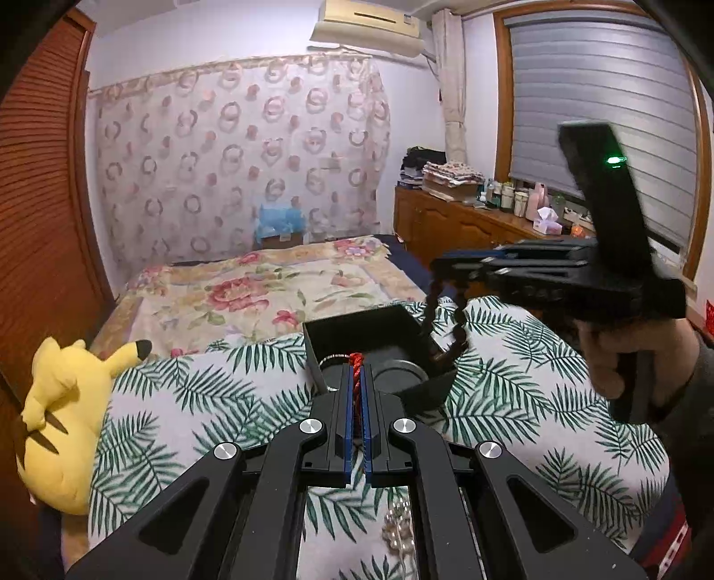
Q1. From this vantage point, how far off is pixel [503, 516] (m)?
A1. 0.04 m.

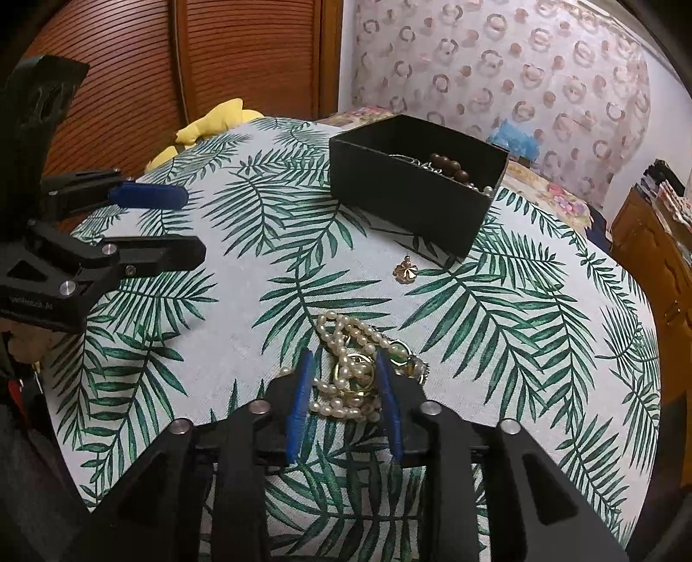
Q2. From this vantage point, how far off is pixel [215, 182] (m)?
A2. 0.25 m.

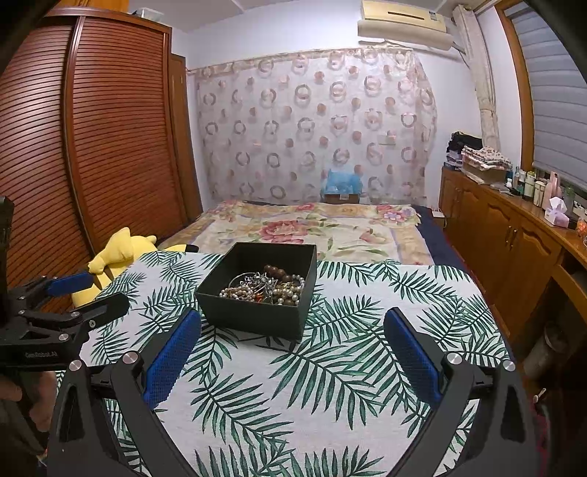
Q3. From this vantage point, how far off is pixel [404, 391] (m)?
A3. 0.17 m.

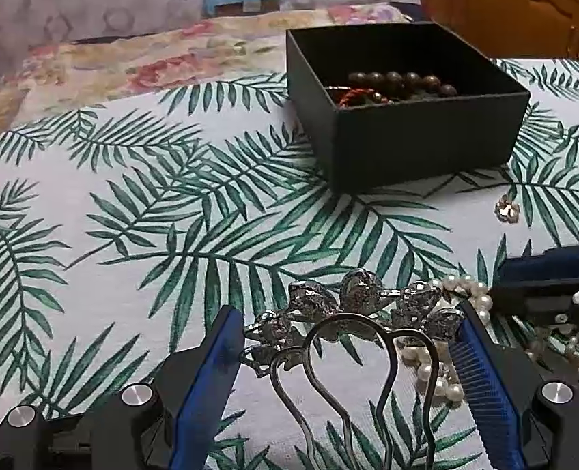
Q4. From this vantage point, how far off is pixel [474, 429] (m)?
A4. 0.14 m.

